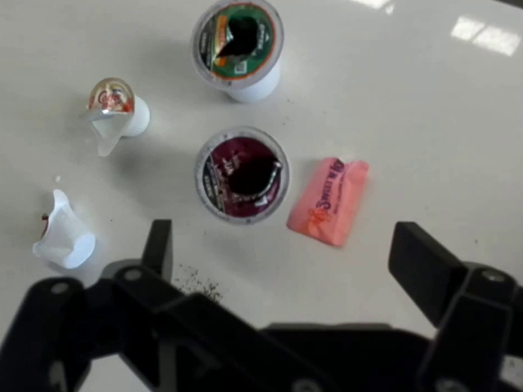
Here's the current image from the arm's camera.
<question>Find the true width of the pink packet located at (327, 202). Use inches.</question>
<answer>approximately 1.2 in</answer>
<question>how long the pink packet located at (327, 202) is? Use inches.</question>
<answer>approximately 1.8 in</answer>
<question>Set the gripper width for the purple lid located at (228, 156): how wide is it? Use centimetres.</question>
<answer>approximately 4.8 cm</answer>
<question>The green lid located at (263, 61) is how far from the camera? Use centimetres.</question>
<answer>approximately 20.3 cm</answer>
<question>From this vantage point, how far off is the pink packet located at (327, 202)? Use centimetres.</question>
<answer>approximately 22.5 cm</answer>
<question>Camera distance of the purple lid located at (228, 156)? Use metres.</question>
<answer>approximately 0.204 m</answer>
